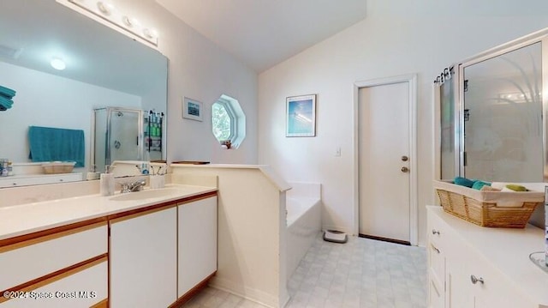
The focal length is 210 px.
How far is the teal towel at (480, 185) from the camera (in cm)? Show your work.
Edge pixels: (473, 182), (490, 185)
Physical span ≈ 8.2 cm
Apparent span = √((490 − 473)² + (185 − 182)²) = 17 px
Depth = focal length × physical span / apparent span = 210 × 8.2 / 17 = 101.3 cm
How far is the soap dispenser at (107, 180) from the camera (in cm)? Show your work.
Edge pixels: (107, 165), (107, 196)
Physical span ≈ 19.9 cm
Apparent span = 196 − 165 = 31 px
Depth = focal length × physical span / apparent span = 210 × 19.9 / 31 = 134.8 cm
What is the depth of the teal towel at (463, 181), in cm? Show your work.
Edge pixels: (453, 179), (473, 184)
Physical span ≈ 10.6 cm
Apparent span = √((473 − 453)² + (184 − 179)²) = 21 px
Depth = focal length × physical span / apparent span = 210 × 10.6 / 21 = 106.0 cm
